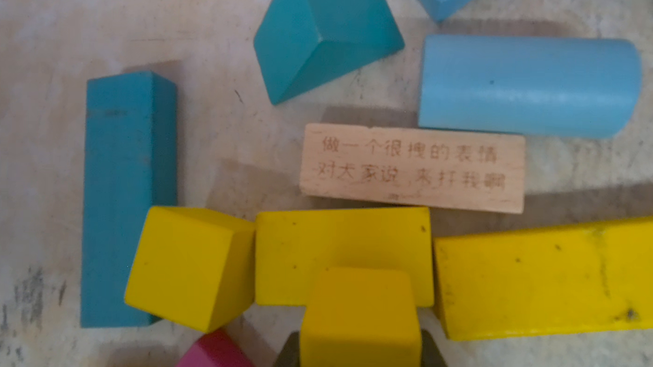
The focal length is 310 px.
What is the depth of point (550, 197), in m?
0.113
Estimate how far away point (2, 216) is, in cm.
14.1
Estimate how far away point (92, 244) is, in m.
0.118
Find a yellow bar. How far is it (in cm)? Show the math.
Location: (358, 238)
Opposite edges: (255, 256), (431, 256)
Apparent size = 431 - 255 = 176 px
Physical size ~ 5.9 cm
Distance from the camera = focal length * physical size / apparent size = 310 * 5.9 / 176 = 10.4 cm
